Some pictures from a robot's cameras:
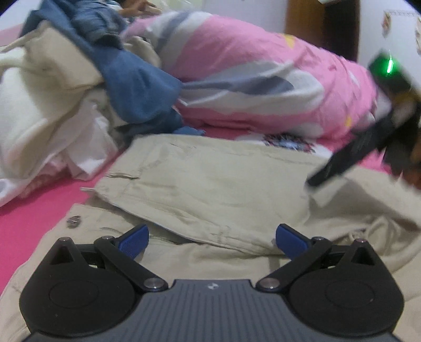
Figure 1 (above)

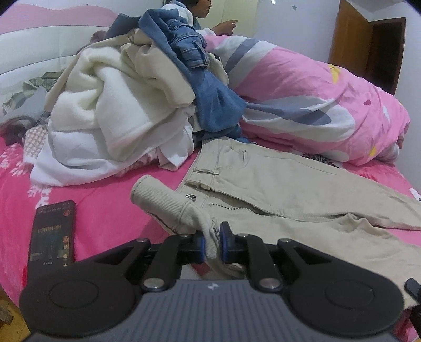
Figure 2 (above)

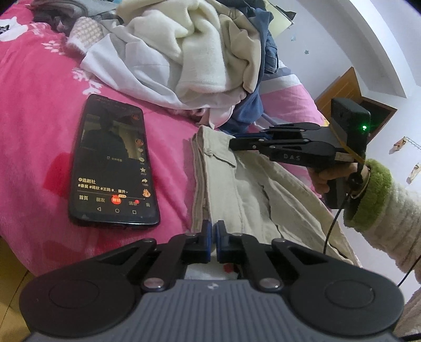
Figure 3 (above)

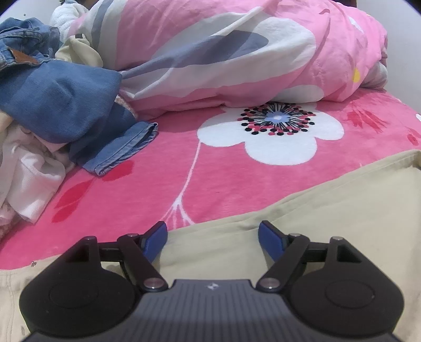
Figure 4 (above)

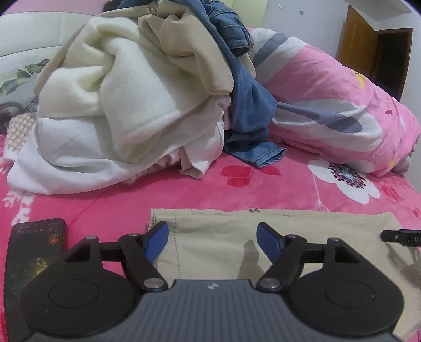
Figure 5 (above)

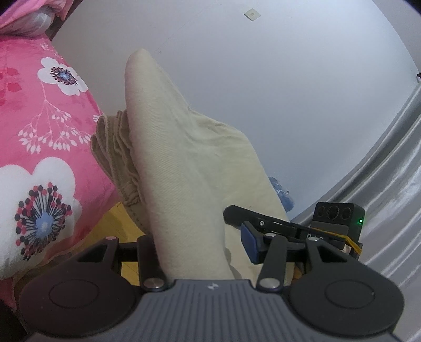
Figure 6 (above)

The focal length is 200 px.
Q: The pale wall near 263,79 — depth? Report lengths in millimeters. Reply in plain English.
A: From where the picture was taken, the pale wall near 263,79 is about 1099 mm away.
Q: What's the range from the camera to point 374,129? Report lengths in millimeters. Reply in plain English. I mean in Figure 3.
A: From where the picture was taken, point 374,129 is about 1948 mm away.
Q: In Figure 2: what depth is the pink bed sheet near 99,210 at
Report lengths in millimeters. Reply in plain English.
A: The depth of the pink bed sheet near 99,210 is 253 mm.
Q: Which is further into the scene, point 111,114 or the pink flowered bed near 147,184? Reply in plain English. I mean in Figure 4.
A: Comparing how far point 111,114 and the pink flowered bed near 147,184 are from the camera, the farther is point 111,114.
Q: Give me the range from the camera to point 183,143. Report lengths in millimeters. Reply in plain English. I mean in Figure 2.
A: Along the camera's viewing axis, point 183,143 is 373 mm out.
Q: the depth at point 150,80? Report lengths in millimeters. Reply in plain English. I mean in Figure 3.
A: Point 150,80 sits 282 mm from the camera.
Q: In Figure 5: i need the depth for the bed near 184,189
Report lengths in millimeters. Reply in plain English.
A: The bed near 184,189 sits 261 mm from the camera.
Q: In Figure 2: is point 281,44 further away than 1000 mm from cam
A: Yes
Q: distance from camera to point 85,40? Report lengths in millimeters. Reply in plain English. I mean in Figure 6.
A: Along the camera's viewing axis, point 85,40 is 1031 mm out.
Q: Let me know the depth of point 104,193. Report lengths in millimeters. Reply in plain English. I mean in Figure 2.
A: Seen from the camera, point 104,193 lies at a depth of 283 mm.
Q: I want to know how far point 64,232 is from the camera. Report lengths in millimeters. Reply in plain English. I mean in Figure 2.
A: Seen from the camera, point 64,232 lies at a depth of 200 mm.
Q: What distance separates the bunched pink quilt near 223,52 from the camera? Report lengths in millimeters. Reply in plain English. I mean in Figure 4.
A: The distance between the lens and the bunched pink quilt near 223,52 is 243 mm.
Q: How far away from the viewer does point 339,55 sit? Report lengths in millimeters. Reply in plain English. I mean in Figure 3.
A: The depth of point 339,55 is 2114 mm.
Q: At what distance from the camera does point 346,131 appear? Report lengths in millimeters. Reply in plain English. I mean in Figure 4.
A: Point 346,131 sits 272 mm from the camera.
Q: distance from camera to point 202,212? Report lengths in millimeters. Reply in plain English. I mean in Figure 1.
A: The z-distance from the camera to point 202,212 is 184 mm.
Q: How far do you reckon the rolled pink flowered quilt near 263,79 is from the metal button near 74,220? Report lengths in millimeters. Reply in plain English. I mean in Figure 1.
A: The rolled pink flowered quilt near 263,79 and the metal button near 74,220 are 390 mm apart.
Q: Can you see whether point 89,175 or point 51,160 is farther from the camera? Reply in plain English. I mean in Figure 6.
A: Ranking point 89,175 and point 51,160 by depth, the farther comes out as point 89,175.
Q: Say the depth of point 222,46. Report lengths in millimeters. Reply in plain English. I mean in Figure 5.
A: Point 222,46 has a depth from the camera of 212 mm.
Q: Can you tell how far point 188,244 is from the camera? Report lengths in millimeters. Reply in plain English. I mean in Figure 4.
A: The depth of point 188,244 is 148 mm.
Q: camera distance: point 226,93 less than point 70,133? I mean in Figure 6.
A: No
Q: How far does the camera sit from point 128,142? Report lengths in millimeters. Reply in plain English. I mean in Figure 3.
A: In camera coordinates, point 128,142 has a depth of 189 mm.
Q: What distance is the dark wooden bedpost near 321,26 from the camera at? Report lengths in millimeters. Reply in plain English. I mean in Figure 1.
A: Looking through the camera, the dark wooden bedpost near 321,26 is about 1699 mm away.
